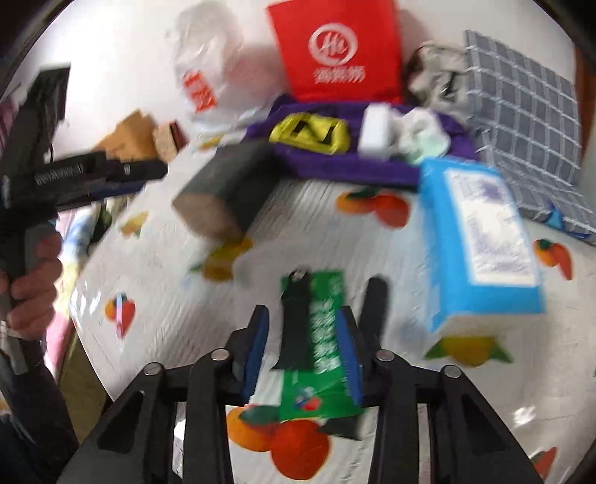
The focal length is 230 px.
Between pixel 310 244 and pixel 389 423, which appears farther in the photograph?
pixel 310 244

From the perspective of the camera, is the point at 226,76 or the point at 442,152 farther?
the point at 226,76

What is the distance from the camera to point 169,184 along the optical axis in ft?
1.256

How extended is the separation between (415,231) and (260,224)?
0.168 metres

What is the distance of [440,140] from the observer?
234 mm

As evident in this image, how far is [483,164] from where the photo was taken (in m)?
0.205

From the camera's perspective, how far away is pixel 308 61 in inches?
12.82

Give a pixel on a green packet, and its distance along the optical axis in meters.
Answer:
(317, 339), 0.162 meters

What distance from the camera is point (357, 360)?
0.247ft

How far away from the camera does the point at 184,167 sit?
409 mm

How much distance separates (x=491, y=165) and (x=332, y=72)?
0.321m

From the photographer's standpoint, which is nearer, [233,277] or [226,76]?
[233,277]

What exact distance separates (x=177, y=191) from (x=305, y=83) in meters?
0.328

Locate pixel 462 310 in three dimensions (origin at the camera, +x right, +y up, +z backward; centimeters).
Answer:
(9.2, -3.3, -10.7)

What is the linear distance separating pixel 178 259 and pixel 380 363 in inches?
10.14

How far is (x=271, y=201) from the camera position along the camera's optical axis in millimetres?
279

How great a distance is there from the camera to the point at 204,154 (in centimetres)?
41.9

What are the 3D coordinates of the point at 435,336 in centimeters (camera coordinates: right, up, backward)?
(10.1, -6.3, -14.6)
